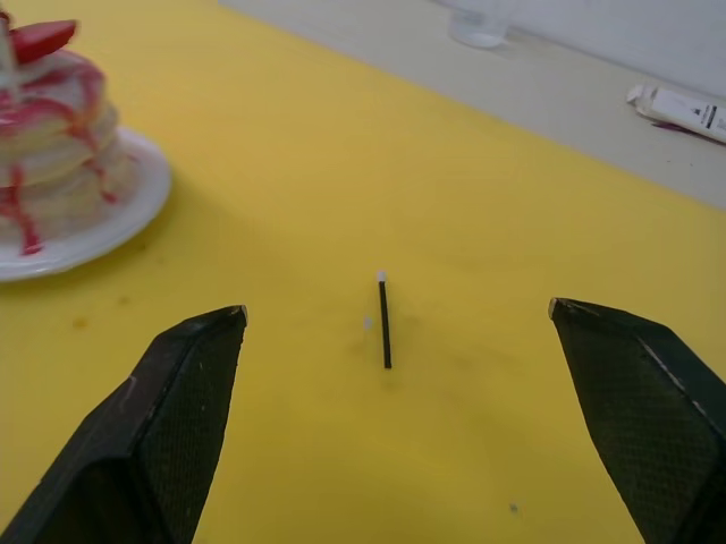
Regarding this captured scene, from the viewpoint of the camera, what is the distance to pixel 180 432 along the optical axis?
0.218 ft

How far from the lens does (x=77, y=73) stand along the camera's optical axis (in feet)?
0.60

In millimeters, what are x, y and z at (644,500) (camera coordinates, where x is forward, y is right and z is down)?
(70, 45, 37)

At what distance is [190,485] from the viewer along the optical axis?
6.9 cm

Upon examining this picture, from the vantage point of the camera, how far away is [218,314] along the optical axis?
0.298ft

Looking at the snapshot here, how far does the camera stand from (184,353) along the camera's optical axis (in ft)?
0.23

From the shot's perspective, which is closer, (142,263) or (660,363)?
(660,363)

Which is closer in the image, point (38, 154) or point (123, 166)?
point (38, 154)

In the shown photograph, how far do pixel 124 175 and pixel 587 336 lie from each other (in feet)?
0.72

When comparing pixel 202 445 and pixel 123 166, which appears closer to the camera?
pixel 202 445

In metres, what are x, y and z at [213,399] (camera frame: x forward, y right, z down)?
(0.080, -0.027, 0.023)

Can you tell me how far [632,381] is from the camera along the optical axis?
0.07 m

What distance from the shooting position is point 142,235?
0.720 ft

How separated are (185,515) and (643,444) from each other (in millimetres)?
73

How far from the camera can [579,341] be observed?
0.301 feet

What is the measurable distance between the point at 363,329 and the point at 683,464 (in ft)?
0.46

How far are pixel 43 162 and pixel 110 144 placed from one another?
1.44 inches

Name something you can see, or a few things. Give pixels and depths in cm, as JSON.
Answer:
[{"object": "match", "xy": [385, 323], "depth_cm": 19.6}]
